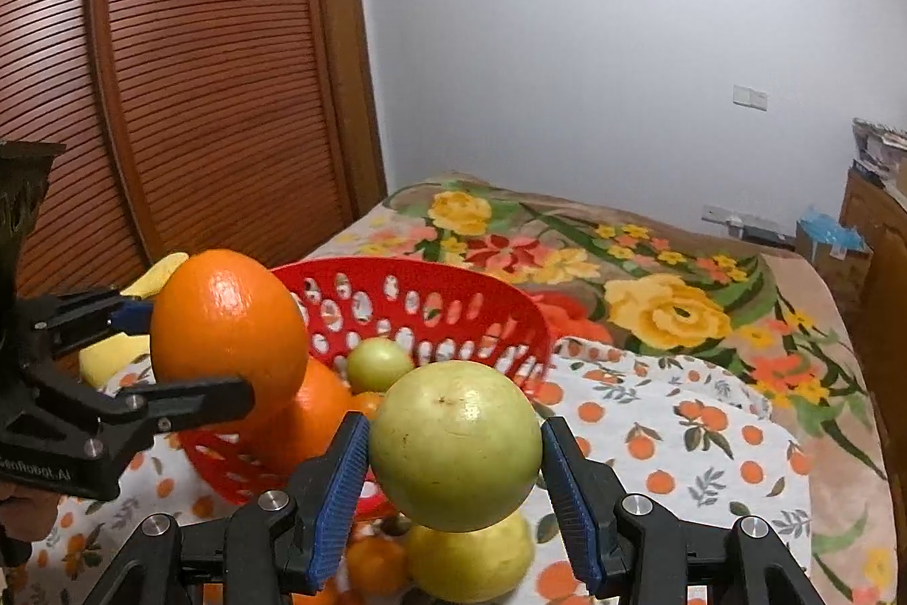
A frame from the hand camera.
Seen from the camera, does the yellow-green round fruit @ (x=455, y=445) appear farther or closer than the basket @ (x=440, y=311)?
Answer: closer
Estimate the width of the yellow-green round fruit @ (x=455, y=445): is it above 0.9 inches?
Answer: Yes.
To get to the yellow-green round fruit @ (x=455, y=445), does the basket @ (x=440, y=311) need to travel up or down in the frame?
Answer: down
